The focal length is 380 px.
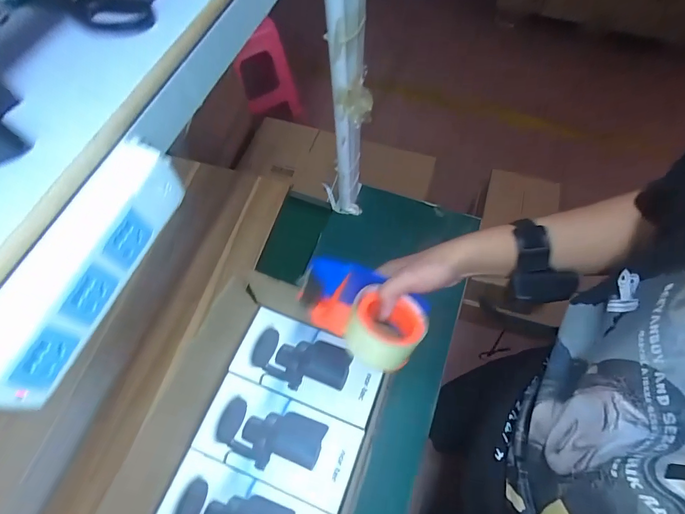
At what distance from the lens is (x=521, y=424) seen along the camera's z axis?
0.435 meters

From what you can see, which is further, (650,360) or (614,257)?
(614,257)

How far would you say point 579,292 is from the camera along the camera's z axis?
41.3 centimetres

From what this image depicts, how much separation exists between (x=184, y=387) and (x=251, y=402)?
111mm

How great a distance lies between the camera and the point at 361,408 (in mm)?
583

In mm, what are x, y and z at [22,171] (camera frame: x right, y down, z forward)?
(-198, -53, 236)

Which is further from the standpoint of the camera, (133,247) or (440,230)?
(440,230)

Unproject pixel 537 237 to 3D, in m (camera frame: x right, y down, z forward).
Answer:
(0.214, -0.021, 0.419)

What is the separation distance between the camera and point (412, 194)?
1697mm

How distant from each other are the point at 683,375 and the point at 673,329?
3.2 centimetres

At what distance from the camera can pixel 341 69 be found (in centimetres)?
56.2

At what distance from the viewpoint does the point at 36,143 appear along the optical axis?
0.241 metres

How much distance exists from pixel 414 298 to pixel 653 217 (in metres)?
0.240

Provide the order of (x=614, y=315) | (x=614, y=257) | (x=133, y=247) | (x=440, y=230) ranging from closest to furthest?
(x=133, y=247), (x=614, y=315), (x=614, y=257), (x=440, y=230)

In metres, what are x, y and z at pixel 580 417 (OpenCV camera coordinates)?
(0.210, 0.142, 0.336)

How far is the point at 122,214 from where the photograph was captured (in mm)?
247

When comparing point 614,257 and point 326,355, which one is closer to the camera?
point 614,257

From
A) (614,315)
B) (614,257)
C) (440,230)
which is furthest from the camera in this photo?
(440,230)

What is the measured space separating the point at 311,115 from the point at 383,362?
169.3cm

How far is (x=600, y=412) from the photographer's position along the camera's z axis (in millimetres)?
315

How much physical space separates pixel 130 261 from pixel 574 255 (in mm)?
422

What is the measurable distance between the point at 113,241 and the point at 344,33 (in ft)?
1.409

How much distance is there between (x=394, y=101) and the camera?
168.2 centimetres
